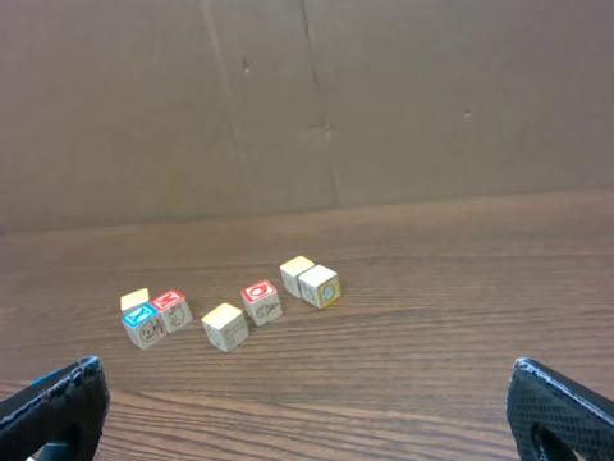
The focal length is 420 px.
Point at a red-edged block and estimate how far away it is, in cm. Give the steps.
Position in the image: (170, 302)
Endpoints: (164, 293), (182, 325)
Span in pixels = sqrt((182 - 164)^2 + (325 - 293)^2) = 37 px
Physical span: about 4.0 cm
Depth = focal length * physical span / span in pixels = 420 * 4.0 / 37 = 45.4 cm
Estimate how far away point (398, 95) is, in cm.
55.6
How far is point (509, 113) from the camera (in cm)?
52.7
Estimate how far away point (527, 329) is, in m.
0.344
